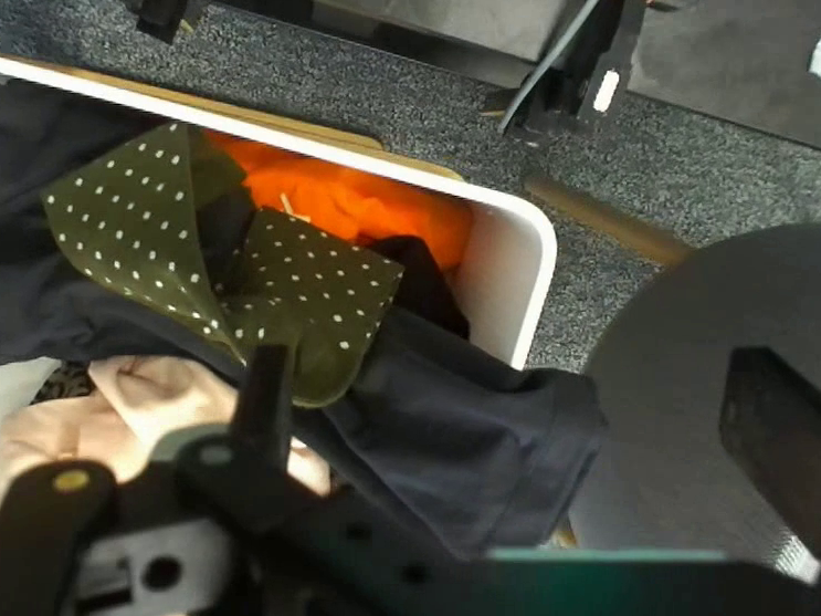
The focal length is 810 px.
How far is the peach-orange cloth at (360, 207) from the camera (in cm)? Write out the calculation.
True size: about 14.0 cm
Edges: (245, 172), (467, 240)
Size in the image = sqrt((467 - 245)^2 + (240 - 172)^2) = 232 px
Depth = focal length * true size / size in the image = 810 * 14.0 / 232 = 48.9 cm
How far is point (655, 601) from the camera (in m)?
0.09
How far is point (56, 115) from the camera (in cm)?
43.9
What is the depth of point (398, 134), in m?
1.21
